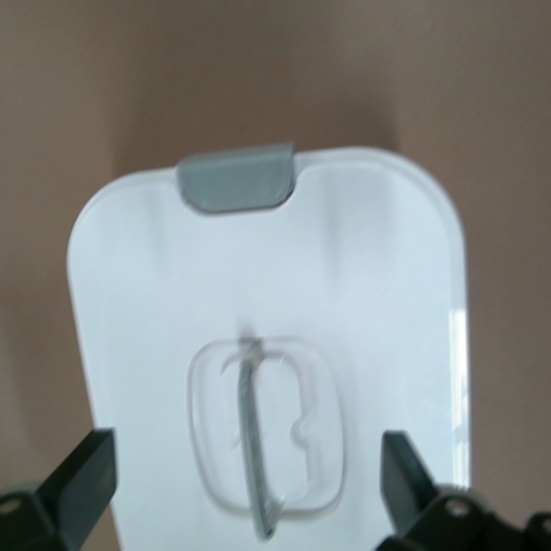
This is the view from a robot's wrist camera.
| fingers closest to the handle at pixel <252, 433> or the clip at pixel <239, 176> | The handle. |
